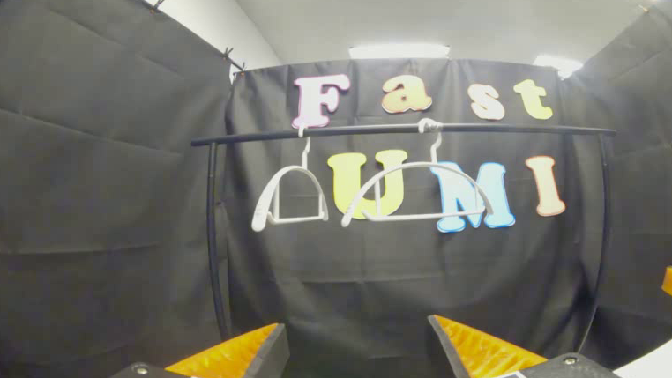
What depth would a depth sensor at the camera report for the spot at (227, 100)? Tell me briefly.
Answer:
Looks like 1.43m.
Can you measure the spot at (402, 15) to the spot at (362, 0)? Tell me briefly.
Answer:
It comes to 0.41m.
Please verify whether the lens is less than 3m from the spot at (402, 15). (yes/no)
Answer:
Yes.
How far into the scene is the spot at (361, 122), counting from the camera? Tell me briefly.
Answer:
I'd estimate 1.18m.
